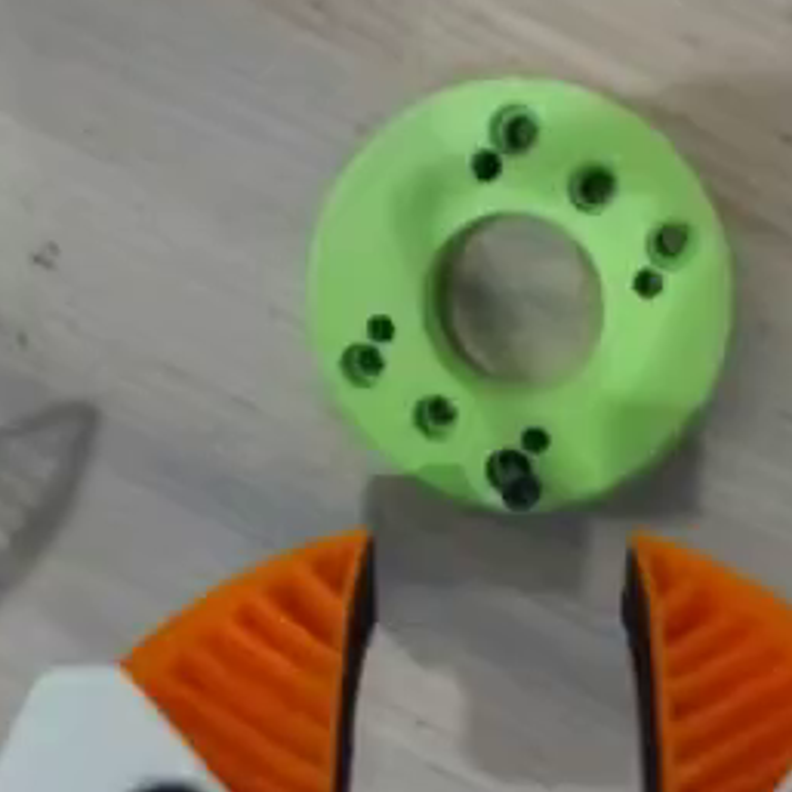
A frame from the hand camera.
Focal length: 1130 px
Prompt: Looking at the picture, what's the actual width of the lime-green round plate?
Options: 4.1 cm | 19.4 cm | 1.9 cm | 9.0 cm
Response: 9.0 cm

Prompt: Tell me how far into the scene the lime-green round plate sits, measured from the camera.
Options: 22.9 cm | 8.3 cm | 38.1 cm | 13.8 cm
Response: 22.9 cm

